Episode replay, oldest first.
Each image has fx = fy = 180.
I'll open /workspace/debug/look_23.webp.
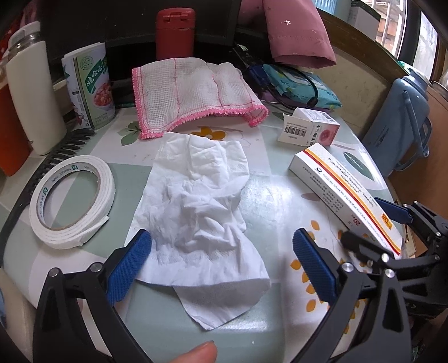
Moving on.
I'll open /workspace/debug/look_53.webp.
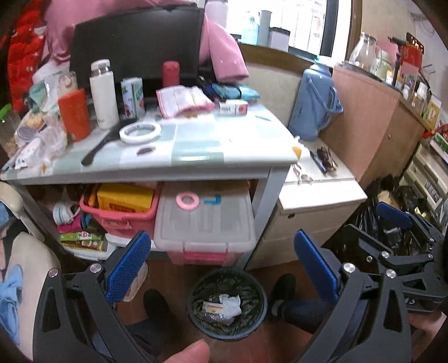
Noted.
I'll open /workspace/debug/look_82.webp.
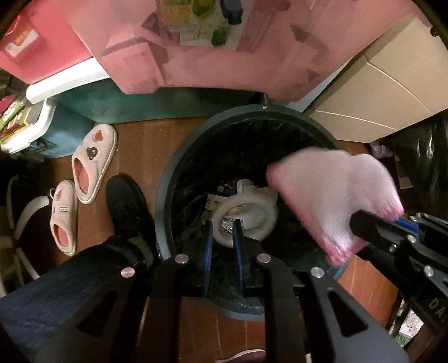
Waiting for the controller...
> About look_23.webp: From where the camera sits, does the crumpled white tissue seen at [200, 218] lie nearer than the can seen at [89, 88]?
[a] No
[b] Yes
[b] Yes
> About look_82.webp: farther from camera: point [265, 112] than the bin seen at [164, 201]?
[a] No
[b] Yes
[b] Yes
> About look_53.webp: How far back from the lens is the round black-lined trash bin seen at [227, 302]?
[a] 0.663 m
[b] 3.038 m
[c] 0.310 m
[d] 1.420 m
[a] 0.663 m
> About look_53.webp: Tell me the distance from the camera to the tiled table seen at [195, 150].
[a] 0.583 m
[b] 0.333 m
[b] 0.333 m
